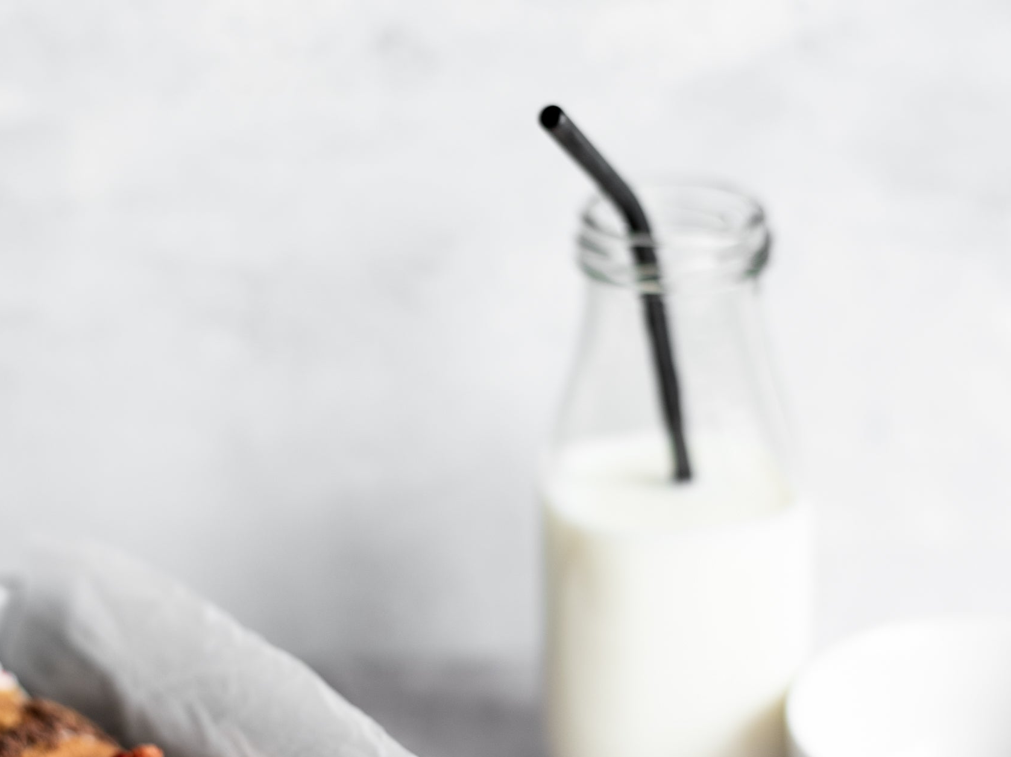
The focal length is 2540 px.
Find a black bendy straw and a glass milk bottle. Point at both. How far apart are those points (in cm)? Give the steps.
Black bendy straw: at (647, 261), depth: about 63.4 cm
Glass milk bottle: at (664, 544), depth: about 64.5 cm
Difference across the image: about 7.1 cm
Depth difference = 64.5 - 63.4 = 1.1 cm
Distance = sqrt(difference across the image^2 + depth difference^2) = sqrt(7.1^2 + 1.1^2) = 7.2 cm
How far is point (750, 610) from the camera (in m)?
0.659
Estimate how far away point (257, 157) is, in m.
0.714
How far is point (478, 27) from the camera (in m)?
0.702
